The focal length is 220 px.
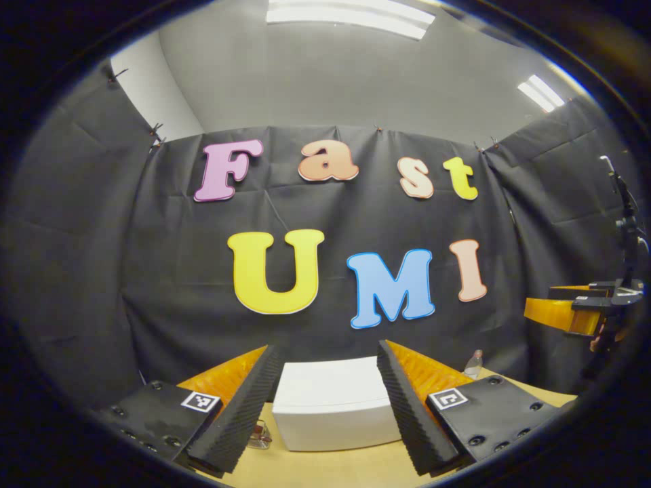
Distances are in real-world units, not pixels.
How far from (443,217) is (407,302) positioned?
46.2cm

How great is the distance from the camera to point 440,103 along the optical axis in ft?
5.166

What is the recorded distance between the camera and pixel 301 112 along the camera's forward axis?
1950 millimetres

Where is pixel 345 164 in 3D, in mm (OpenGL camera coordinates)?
(85, 386, -866)

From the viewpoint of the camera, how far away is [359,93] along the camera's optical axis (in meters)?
1.674

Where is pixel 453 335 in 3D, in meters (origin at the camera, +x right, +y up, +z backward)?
(0.553, -0.442, -0.739)

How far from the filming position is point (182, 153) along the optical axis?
79.0 cm

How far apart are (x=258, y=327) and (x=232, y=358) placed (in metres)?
0.171

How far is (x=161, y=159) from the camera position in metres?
0.761

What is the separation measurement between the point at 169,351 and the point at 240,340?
0.316m

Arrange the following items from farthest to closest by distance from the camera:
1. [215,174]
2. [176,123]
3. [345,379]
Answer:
[176,123]
[215,174]
[345,379]

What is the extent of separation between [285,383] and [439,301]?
675 mm

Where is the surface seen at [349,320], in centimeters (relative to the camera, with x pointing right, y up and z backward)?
(8.6, -31.1, -72.4)

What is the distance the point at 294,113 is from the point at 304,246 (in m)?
2.038

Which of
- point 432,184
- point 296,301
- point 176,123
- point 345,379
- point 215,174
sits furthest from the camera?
point 176,123

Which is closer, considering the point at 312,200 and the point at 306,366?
the point at 306,366

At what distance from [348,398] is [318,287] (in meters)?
0.435

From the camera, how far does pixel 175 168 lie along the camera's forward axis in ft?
2.518

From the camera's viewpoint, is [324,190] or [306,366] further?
[324,190]

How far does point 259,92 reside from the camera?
5.409 ft

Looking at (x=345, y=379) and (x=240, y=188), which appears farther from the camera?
(x=240, y=188)

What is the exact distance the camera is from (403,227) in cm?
82.8

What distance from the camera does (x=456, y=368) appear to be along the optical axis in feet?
2.268
